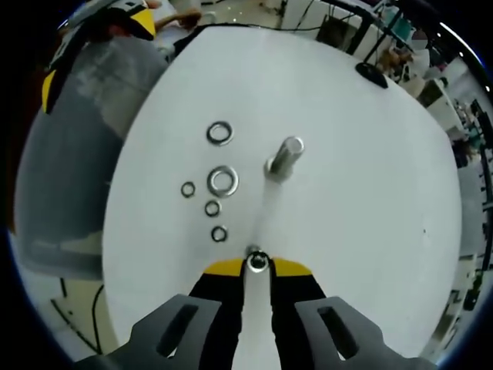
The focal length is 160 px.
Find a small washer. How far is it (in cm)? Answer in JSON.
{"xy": [216, 142], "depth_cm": 19.3}
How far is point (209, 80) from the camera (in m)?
0.219
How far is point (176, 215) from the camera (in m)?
0.171
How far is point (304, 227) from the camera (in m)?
0.178
